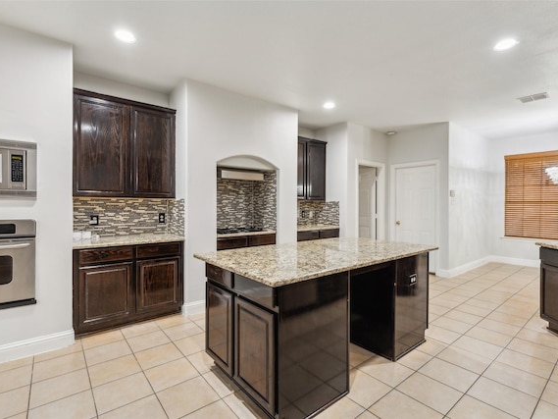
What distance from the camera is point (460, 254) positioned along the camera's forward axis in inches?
225

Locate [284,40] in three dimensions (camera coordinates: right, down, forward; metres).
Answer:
(0.05, -1.55, 2.75)

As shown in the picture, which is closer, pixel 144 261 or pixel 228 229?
pixel 144 261

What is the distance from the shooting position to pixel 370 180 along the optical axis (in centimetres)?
639

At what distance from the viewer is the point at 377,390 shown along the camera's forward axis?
7.17 ft

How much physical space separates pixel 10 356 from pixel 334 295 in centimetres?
277

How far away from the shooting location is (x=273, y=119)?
4425 millimetres

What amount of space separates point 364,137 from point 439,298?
314 centimetres

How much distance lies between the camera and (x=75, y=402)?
202 centimetres

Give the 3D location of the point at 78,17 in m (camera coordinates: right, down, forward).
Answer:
(-1.61, -1.55, 2.40)

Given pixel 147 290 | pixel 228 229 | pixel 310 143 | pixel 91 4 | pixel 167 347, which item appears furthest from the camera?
pixel 310 143

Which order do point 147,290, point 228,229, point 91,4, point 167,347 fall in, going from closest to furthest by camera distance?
1. point 91,4
2. point 167,347
3. point 147,290
4. point 228,229

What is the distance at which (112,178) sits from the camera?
10.9 feet

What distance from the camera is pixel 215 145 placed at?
3783 mm

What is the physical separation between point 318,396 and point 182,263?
2.20 metres

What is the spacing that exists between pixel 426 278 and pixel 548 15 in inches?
92.1

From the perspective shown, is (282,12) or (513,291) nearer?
(282,12)

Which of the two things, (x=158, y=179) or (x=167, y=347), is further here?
(x=158, y=179)

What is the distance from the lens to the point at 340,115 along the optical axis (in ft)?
16.7

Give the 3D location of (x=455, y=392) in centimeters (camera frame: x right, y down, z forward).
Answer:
(126, 131, 215)

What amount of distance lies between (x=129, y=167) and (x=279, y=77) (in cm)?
202

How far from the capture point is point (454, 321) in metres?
3.47

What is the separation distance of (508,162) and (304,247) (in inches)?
245
